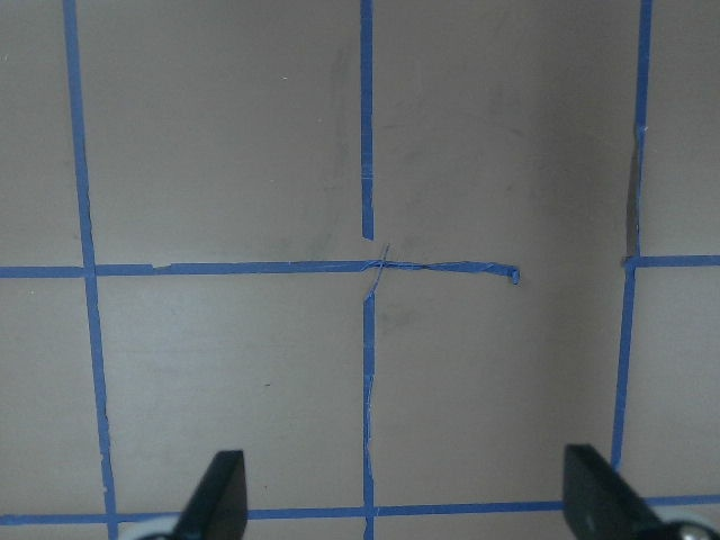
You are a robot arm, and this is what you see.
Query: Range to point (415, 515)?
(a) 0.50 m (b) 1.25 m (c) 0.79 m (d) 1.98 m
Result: a
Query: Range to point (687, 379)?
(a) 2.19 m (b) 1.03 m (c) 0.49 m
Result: c
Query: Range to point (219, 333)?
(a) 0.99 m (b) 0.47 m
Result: b
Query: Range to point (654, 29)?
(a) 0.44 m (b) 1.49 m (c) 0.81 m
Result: a
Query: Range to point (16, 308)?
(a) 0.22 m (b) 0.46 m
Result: b
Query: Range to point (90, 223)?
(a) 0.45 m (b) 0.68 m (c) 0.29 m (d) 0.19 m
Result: a
